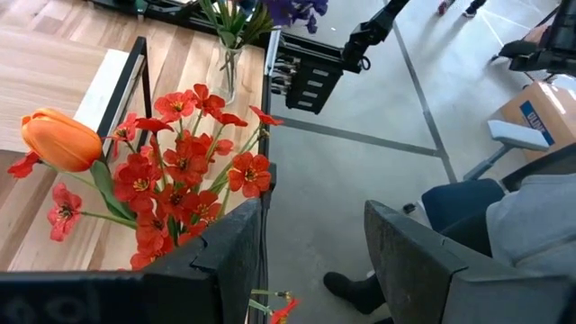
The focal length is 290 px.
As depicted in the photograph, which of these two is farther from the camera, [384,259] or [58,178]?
[58,178]

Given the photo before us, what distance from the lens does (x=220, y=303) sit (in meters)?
0.061

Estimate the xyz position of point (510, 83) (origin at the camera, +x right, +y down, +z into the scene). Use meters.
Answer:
(2.366, -0.867, 3.091)

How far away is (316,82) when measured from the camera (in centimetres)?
85.0

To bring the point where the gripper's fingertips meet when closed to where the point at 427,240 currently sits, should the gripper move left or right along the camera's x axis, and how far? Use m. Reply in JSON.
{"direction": "right", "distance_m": 0.024}

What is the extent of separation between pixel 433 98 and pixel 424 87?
0.409ft

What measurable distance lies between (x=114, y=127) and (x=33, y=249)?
21.5 centimetres

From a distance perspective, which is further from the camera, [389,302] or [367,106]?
[367,106]

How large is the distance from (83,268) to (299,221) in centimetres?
113.0

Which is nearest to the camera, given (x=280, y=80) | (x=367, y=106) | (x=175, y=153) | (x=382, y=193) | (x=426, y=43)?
(x=175, y=153)

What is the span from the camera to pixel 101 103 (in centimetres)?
37.1

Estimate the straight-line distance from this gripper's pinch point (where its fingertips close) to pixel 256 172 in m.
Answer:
0.113

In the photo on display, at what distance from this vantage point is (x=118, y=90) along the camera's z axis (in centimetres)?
35.4

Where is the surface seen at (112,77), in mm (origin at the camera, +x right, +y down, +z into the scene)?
(-245, -119, 398)

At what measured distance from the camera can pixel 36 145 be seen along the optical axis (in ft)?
0.566

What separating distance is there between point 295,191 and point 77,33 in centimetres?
113.6

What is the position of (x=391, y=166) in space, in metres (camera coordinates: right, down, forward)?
(0.646, 0.018, 1.864)

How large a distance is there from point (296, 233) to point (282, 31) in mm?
951

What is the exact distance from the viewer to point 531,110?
2.444 m

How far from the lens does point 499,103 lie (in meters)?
2.762

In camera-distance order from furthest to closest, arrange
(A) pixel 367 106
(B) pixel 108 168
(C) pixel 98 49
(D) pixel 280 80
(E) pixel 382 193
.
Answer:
(A) pixel 367 106, (E) pixel 382 193, (D) pixel 280 80, (C) pixel 98 49, (B) pixel 108 168

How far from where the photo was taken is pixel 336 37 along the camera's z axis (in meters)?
2.385

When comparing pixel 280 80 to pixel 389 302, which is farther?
pixel 280 80

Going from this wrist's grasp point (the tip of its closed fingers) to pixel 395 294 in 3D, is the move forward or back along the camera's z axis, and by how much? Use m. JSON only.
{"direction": "back", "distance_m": 0.028}

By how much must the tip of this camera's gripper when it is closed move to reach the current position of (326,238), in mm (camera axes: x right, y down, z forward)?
(171, 356, 1352)

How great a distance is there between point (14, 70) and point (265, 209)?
383 millimetres

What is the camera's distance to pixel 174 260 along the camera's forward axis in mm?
62
